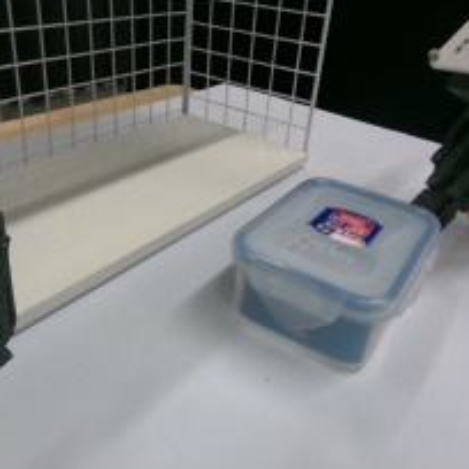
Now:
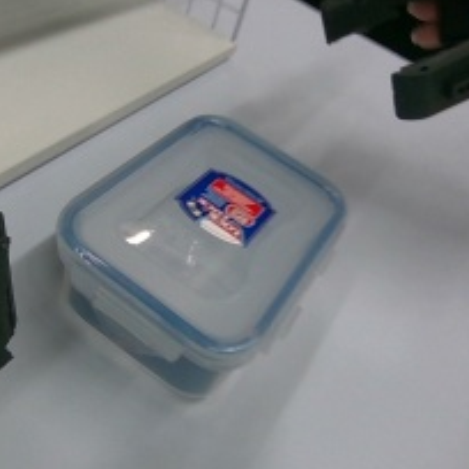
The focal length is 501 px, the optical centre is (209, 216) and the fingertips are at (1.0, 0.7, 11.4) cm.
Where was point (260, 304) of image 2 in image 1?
[389, 278]
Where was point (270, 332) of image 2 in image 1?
[400, 298]
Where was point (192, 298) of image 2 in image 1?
[339, 276]
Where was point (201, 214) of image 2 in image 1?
[329, 231]
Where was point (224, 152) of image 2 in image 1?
[334, 198]
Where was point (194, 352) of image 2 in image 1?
[348, 309]
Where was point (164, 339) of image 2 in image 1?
[325, 303]
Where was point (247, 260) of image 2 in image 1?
[371, 254]
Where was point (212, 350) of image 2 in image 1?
[362, 303]
